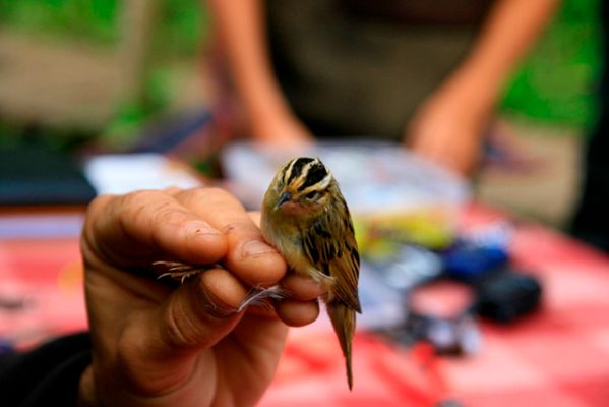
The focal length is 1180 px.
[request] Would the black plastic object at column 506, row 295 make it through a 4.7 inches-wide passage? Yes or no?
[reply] Yes.
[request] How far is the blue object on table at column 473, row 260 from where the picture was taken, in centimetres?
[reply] 129.2 centimetres.
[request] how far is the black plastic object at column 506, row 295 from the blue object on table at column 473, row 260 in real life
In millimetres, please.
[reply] 128 millimetres.
